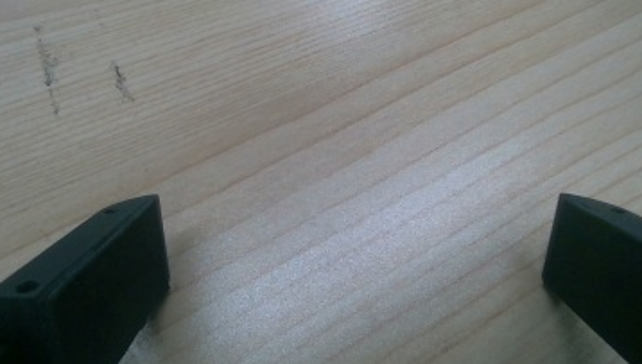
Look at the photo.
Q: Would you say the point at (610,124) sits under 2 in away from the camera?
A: no
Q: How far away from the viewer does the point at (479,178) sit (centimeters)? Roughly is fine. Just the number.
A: 11
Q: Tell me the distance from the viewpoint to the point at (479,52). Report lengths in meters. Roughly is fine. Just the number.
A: 0.13
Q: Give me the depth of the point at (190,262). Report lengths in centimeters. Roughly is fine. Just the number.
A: 10
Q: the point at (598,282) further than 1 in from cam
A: yes
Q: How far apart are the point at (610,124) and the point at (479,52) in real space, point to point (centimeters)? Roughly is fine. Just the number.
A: 5
